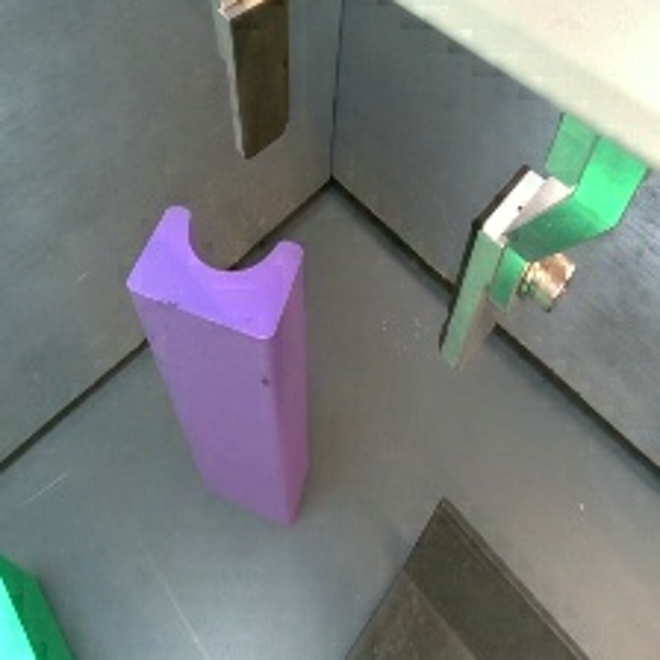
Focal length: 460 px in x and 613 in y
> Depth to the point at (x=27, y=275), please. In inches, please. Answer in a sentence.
The point at (x=27, y=275) appears at a camera distance of 11.3 inches.
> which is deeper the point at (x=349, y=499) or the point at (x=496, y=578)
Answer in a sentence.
Of the point at (x=349, y=499) and the point at (x=496, y=578), the one with the larger depth is the point at (x=349, y=499).
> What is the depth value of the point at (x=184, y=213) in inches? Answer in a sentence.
Looking through the camera, the point at (x=184, y=213) is about 7.3 inches away.
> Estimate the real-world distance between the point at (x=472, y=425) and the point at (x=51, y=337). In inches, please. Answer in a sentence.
The real-world distance between the point at (x=472, y=425) and the point at (x=51, y=337) is approximately 11.1 inches.
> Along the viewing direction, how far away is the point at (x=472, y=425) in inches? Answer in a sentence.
The camera is separated from the point at (x=472, y=425) by 12.3 inches.
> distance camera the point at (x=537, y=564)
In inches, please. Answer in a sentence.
From the look of it, the point at (x=537, y=564) is 10.8 inches from the camera.
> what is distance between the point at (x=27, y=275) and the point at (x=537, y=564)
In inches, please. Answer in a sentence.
A straight line from the point at (x=27, y=275) to the point at (x=537, y=564) would be 13.4 inches long.
